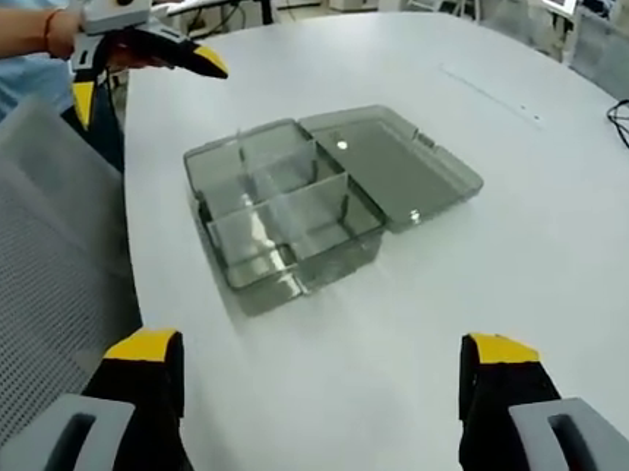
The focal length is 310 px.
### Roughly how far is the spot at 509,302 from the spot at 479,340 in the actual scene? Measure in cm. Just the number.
10.9

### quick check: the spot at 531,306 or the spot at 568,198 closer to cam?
spot at 531,306

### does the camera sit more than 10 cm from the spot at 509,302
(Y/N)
Y

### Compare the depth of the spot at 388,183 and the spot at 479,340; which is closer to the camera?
spot at 479,340

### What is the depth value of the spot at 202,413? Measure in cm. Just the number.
17.0

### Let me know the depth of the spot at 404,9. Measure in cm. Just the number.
288.4

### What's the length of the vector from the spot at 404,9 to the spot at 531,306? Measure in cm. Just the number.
395.6

